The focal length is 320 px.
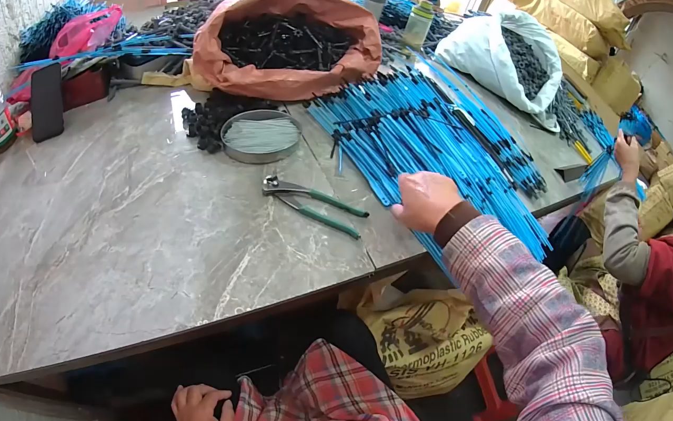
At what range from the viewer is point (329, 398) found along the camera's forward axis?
466 mm

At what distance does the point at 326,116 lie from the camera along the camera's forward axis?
59.7cm

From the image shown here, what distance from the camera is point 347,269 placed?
427 millimetres

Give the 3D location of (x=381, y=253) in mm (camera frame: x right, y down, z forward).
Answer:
(64, 60, 456)

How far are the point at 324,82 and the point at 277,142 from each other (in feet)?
0.624

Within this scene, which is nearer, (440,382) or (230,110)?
(230,110)

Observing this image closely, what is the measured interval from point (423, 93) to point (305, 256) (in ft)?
1.407

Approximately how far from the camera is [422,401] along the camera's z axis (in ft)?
3.422

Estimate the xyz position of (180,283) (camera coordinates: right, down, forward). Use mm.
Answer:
(-194, 86, 360)

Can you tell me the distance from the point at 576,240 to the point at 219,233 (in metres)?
1.159

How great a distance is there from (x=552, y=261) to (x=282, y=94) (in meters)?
0.963

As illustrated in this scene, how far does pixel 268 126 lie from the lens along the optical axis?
54.4cm

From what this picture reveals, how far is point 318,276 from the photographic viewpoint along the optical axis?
1.351ft

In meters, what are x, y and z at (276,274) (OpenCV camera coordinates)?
(-0.076, 0.081, 0.400)

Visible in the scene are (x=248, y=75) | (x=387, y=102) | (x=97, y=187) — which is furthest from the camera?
(x=387, y=102)

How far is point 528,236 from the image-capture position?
1.675 feet

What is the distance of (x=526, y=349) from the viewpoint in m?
0.270

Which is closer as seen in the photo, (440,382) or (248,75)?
(248,75)

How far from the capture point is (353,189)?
0.517 m

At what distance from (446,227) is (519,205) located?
293 mm

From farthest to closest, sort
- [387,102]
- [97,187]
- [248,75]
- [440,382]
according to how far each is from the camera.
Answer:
[440,382] > [387,102] > [248,75] > [97,187]

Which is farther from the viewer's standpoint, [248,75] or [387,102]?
[387,102]

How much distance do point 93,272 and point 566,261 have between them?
4.187 ft
